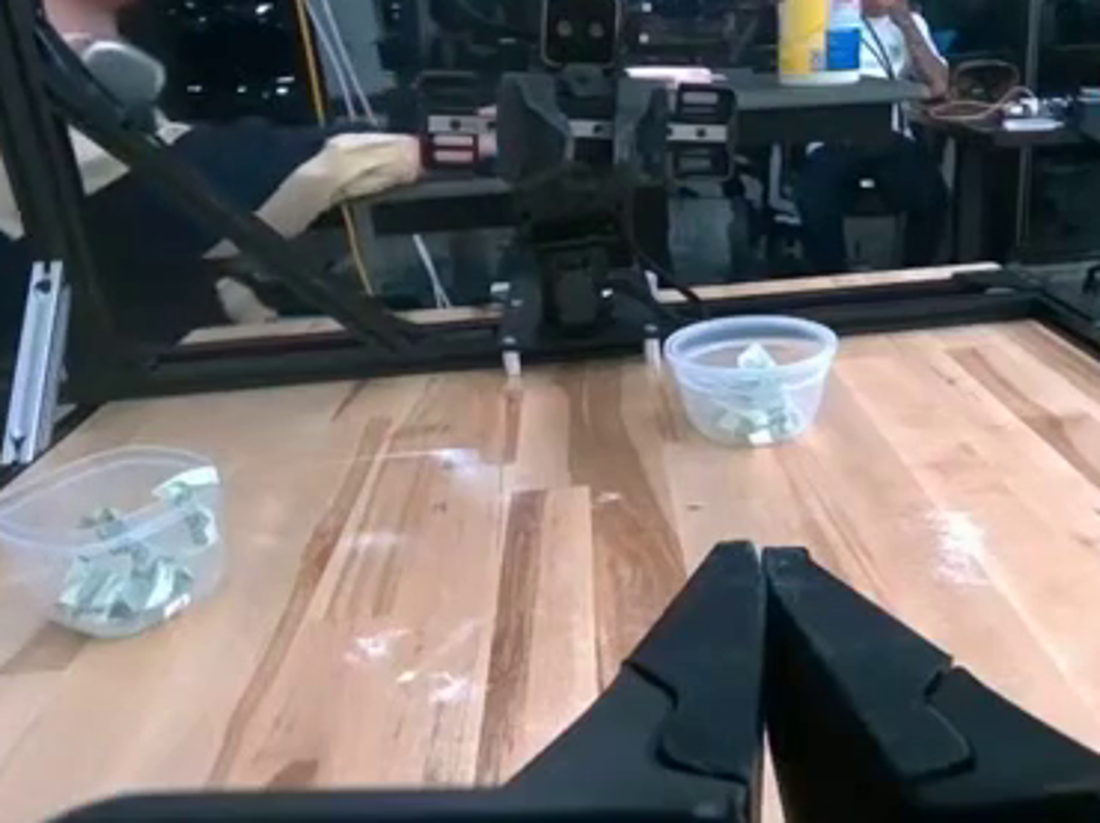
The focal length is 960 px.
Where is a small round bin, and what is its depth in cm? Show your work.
Position in the image: (753, 402)
Endpoints: (676, 380), (825, 380)
Size in the image = 825 - 676 = 149 px
True size ≈ 8.7 cm
Depth = focal length × true size / size in the image = 960 × 8.7 / 149 = 56.1 cm
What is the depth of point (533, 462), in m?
0.572
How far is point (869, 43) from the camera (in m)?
1.319
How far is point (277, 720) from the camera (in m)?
0.366
